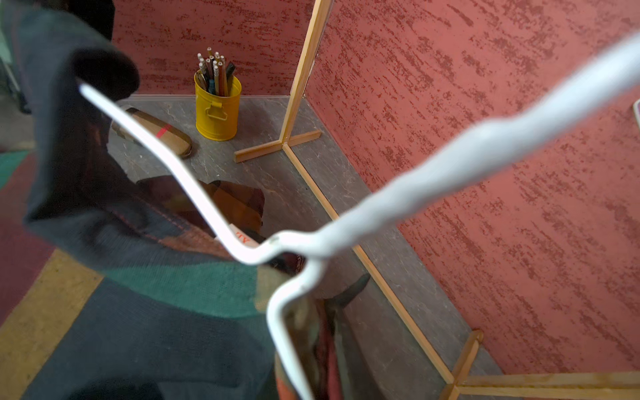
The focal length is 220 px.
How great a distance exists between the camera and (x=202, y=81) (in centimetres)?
42.0

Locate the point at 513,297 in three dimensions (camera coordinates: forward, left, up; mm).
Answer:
(426, -376, -180)

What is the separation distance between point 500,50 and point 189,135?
61.8cm

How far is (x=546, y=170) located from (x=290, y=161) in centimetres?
49.3

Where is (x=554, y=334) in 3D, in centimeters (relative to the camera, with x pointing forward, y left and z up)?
(39.0, -41.5, -22.5)

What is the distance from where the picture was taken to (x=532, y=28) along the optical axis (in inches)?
13.06

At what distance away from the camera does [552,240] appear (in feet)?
1.197

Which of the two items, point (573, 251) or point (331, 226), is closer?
point (331, 226)

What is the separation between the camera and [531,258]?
392 millimetres

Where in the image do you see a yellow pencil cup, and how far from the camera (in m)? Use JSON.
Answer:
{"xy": [217, 107], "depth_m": 0.466}

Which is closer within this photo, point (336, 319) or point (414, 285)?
point (336, 319)

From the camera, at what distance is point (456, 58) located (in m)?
0.417

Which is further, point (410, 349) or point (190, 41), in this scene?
point (190, 41)

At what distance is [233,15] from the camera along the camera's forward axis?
0.556m

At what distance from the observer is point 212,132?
517mm

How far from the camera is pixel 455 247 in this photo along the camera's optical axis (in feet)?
1.622

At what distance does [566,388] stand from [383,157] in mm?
469

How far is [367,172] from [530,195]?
0.357 m

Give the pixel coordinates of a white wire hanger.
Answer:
(432,180)
